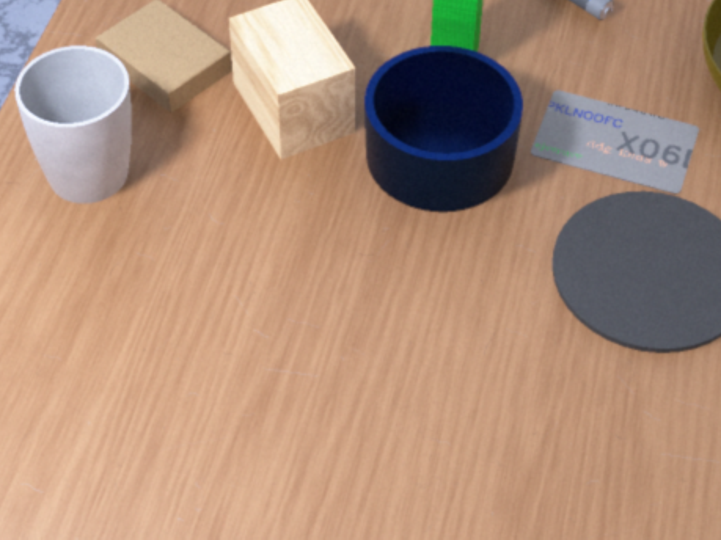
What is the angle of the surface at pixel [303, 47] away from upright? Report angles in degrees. 90°
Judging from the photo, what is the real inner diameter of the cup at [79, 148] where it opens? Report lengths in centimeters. 5.5 centimeters
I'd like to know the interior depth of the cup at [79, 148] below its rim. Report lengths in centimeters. 6.7 centimeters
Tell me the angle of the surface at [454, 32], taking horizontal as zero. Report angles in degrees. 90°
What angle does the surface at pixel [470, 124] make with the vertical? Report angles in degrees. 90°
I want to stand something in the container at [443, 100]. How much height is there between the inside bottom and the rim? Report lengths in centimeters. 4.1 centimeters
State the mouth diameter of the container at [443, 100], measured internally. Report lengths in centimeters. 7.6 centimeters
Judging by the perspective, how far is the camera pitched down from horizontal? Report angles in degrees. 52°
